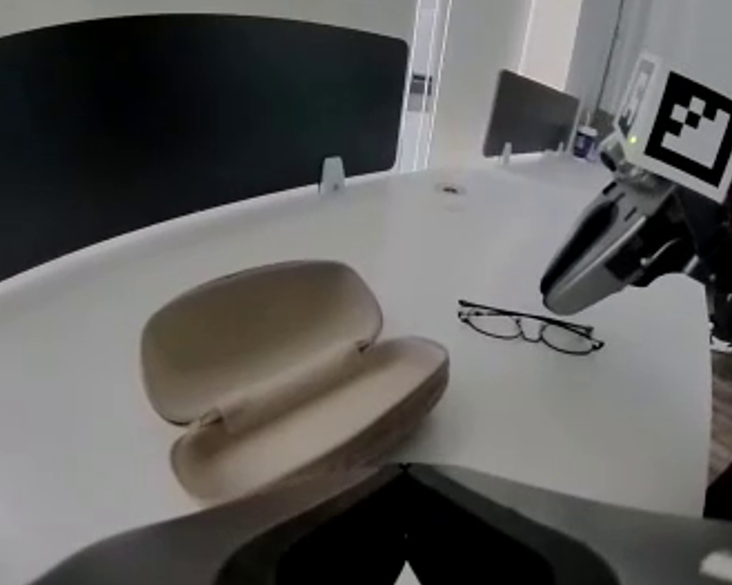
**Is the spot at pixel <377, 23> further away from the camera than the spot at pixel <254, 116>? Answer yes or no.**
Yes

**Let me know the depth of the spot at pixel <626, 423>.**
About 0.196 meters

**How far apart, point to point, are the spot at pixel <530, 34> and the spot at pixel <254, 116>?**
About 1.411 meters

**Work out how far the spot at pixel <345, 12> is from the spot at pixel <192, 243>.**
About 0.580 meters

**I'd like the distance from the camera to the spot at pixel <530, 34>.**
About 1.138 meters

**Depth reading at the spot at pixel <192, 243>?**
About 0.391 meters

